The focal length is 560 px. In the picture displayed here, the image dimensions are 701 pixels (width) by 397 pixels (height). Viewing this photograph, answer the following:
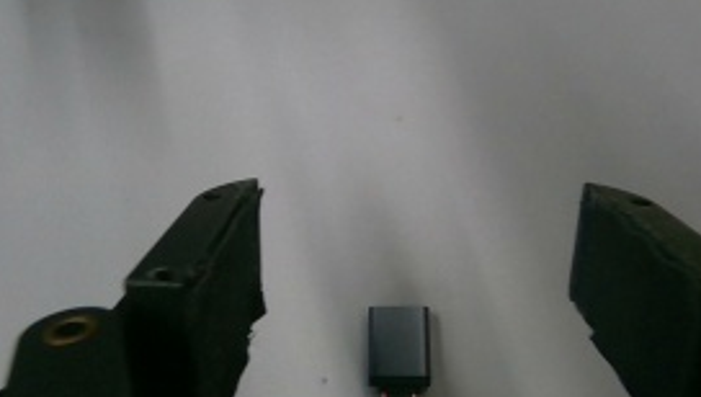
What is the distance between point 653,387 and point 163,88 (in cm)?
15.2

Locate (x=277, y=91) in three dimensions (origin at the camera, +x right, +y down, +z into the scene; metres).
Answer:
(-0.022, -0.033, 0.170)

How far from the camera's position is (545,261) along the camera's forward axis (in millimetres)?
144

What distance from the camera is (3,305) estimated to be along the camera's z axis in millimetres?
155

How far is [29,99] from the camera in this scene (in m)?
0.18

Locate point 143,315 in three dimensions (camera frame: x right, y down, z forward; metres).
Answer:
(-0.025, 0.014, 0.069)

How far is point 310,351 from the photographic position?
0.467ft

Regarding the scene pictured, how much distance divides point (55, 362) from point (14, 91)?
14.8 centimetres

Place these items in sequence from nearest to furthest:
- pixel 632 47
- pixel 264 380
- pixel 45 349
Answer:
pixel 45 349, pixel 264 380, pixel 632 47

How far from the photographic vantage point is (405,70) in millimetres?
168

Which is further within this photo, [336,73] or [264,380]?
[336,73]

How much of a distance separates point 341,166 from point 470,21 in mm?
62

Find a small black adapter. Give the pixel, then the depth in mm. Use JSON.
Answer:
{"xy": [400, 357], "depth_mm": 132}

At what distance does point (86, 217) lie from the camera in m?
0.16

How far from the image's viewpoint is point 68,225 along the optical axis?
16.1cm

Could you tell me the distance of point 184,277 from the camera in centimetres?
7.0

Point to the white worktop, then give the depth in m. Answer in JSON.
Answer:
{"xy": [462, 63], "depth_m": 0.167}

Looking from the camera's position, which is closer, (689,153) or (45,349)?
(45,349)

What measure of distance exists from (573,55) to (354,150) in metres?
0.07
